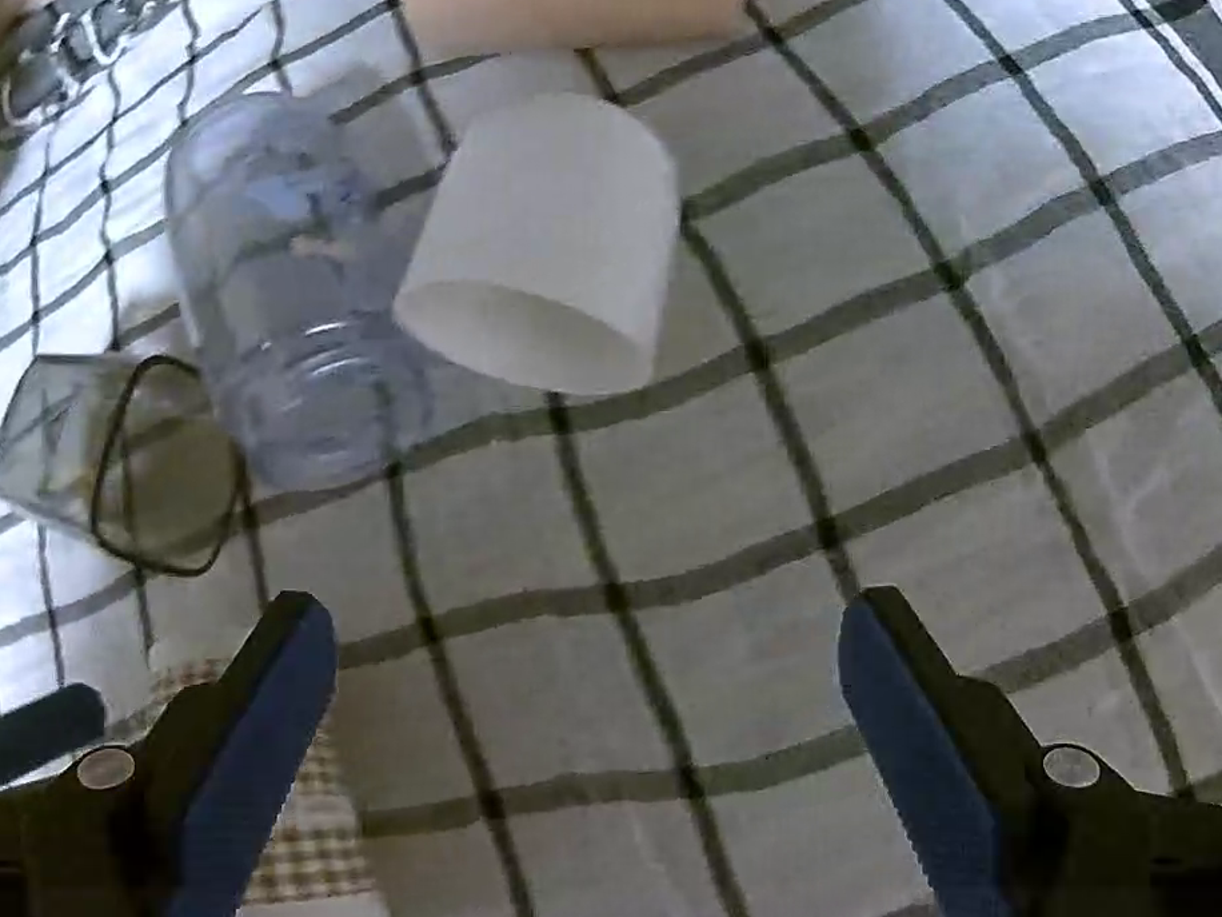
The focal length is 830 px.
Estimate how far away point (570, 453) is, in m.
0.23
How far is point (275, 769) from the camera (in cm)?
8.7
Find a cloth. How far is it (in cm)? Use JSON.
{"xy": [1074, 319], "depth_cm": 19.4}
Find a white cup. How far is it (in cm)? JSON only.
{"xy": [540, 266], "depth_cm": 18.2}
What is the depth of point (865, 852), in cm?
17.0
